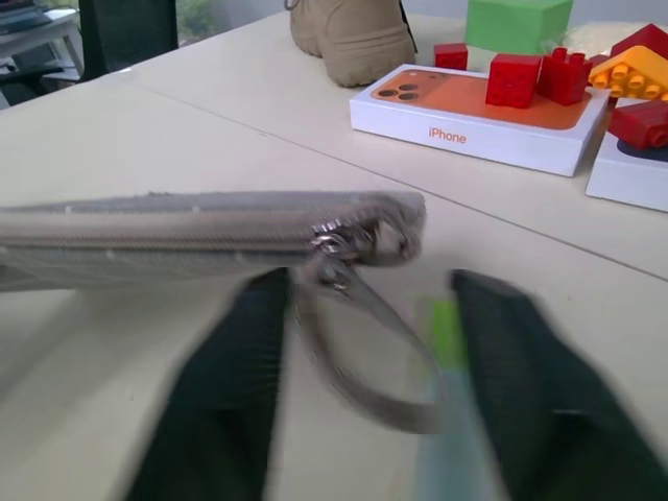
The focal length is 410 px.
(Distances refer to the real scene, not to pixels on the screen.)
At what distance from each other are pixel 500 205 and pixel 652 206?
8.3 cm

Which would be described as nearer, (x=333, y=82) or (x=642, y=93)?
(x=642, y=93)

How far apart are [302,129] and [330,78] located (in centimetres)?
12.1

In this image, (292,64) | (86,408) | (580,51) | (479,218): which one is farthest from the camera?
(292,64)

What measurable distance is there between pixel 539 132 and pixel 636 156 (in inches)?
2.29

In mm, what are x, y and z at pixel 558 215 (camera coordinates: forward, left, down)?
(245, -138, -21)

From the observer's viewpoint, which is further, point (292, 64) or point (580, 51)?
point (292, 64)

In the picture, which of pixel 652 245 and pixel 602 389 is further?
pixel 652 245

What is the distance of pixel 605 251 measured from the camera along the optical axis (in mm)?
218

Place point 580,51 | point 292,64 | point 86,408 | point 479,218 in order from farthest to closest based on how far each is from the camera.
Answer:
point 292,64 > point 580,51 > point 479,218 > point 86,408

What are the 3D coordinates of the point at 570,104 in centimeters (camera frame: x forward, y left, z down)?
(30.1, -17.9, -10.8)

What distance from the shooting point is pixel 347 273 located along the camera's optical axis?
9.6cm

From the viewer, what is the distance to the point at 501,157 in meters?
0.292

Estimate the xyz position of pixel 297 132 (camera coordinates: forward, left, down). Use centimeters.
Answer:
(38.3, 2.8, -11.0)

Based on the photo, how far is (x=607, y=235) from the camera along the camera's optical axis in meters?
0.227

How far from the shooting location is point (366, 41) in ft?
1.341

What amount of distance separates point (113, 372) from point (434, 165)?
0.246 m

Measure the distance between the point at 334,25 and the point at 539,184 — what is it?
25.5 centimetres

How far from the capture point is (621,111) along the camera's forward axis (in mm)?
249

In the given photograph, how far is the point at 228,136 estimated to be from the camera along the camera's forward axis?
1.293 feet

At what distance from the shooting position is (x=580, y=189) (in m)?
0.261

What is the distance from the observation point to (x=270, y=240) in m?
0.101

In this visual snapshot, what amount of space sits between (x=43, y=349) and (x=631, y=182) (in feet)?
1.105
